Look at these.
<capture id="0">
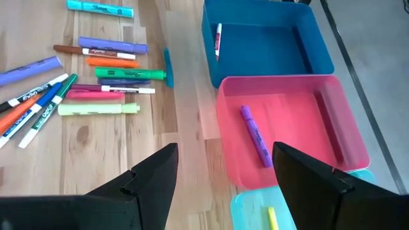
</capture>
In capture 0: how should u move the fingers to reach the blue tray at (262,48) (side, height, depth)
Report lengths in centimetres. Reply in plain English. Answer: 11.4 centimetres to the right, 3.2 centimetres up and 41.1 centimetres forward from the fingertips.
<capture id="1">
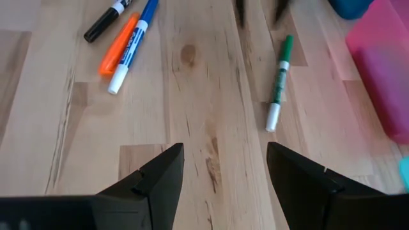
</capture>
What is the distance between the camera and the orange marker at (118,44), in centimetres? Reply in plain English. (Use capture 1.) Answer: The depth is 20.8 centimetres.
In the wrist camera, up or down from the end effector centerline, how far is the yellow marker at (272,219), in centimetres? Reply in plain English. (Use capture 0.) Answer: Estimate: 23.2 centimetres down.
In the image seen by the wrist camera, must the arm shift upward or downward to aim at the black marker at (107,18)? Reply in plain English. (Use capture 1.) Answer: It's up.
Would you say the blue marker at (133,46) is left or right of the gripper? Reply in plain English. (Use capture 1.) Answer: Should be left.
